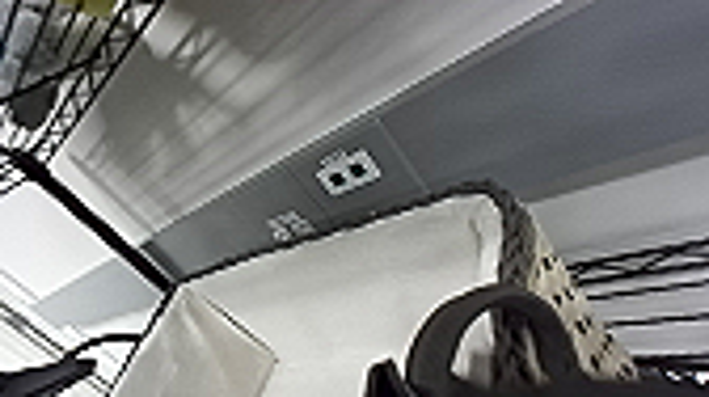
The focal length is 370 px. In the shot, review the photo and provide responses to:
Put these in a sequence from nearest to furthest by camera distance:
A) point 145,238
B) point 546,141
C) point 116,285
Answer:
point 546,141 < point 145,238 < point 116,285

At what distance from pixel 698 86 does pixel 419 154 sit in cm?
18.5

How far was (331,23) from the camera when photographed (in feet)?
1.092

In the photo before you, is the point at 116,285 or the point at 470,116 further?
the point at 116,285

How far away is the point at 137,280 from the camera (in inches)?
30.48

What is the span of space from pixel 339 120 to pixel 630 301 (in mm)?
387

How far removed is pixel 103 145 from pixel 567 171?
2.070 feet

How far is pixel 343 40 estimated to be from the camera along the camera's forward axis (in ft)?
1.108

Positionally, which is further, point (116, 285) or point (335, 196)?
point (116, 285)

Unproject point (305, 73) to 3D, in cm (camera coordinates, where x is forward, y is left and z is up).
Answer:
(37.5, 3.9, 13.0)

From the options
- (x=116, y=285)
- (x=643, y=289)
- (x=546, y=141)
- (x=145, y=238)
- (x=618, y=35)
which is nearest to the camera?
(x=618, y=35)

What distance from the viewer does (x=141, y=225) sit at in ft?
2.242

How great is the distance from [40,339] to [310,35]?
266.9cm

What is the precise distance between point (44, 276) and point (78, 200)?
0.623 metres

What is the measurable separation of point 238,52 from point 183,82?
98mm

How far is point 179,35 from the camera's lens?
1.324 ft

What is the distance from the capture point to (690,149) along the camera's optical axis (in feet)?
0.961

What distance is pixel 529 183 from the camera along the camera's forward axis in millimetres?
309

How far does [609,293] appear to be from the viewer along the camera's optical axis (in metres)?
0.414

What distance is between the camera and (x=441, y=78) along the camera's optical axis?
0.285 m

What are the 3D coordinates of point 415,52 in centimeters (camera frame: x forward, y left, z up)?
(31.9, -6.2, 12.9)

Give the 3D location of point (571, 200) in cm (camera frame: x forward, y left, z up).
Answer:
(35.7, -22.1, 0.1)

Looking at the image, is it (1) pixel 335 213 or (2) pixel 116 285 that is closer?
(1) pixel 335 213
